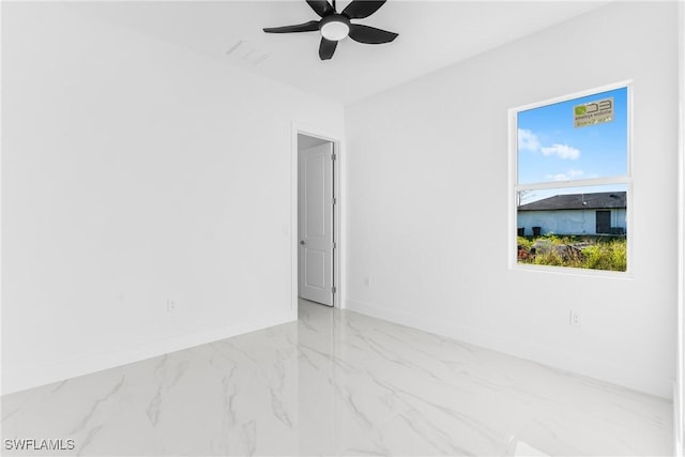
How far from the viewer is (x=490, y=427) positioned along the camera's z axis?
2037 mm

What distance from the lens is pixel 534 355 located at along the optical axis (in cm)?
299

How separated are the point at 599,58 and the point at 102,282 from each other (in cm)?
421

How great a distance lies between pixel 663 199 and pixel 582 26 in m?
1.43

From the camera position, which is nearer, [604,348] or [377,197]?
[604,348]

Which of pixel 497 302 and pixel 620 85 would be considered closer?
pixel 620 85

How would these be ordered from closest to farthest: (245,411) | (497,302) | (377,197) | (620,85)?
(245,411), (620,85), (497,302), (377,197)

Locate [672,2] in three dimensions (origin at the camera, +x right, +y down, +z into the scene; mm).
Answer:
(2166, -1481, 2314)

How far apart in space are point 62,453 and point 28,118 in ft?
7.26

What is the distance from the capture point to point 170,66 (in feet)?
10.5

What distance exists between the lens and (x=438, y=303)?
12.2 feet

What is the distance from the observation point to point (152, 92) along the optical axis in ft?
10.2

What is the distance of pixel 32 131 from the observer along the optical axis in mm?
2529

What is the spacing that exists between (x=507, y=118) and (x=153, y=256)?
338 centimetres

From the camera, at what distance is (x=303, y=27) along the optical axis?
7.96ft

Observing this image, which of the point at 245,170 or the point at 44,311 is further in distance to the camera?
the point at 245,170

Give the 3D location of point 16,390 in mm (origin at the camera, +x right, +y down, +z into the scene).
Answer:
(-2257, 1119, 2443)

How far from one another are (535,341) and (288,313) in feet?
8.34

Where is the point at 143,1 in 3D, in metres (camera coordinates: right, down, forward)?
(-1.46, -1.67, 2.60)

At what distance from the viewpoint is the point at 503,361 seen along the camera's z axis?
300 cm

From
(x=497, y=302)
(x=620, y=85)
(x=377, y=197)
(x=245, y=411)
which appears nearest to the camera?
(x=245, y=411)

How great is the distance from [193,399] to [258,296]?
1589 mm

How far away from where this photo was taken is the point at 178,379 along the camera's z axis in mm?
2627
